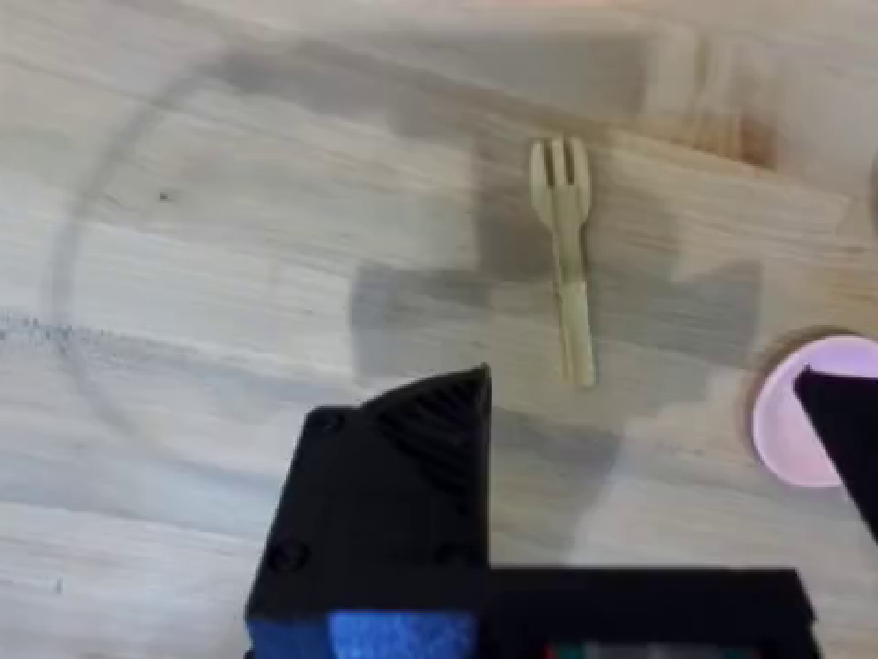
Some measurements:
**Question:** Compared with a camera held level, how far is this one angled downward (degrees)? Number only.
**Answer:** 75

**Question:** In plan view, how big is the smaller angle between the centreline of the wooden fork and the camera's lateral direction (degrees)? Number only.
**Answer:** 85

